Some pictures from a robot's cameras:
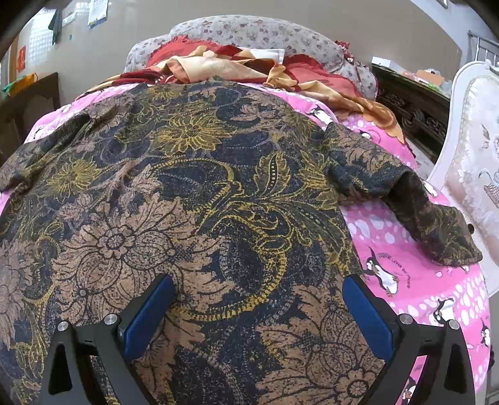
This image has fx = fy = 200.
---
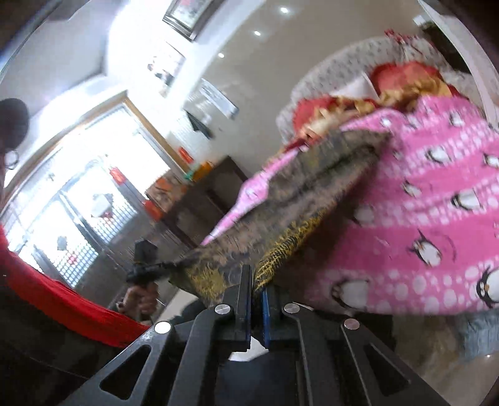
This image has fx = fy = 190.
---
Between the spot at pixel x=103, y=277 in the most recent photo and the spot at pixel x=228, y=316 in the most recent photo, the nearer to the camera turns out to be the spot at pixel x=228, y=316 in the most recent photo.
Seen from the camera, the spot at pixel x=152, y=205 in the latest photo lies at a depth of 229cm.
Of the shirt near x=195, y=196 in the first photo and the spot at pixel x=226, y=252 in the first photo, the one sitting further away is the shirt near x=195, y=196 in the first photo.
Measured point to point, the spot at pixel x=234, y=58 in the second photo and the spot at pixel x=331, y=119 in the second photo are 139cm apart.
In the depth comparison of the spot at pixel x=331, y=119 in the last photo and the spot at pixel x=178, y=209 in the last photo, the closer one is the spot at pixel x=331, y=119 in the last photo.
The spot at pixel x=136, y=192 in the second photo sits 232cm from the camera.
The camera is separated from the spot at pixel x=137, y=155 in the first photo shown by 19cm.
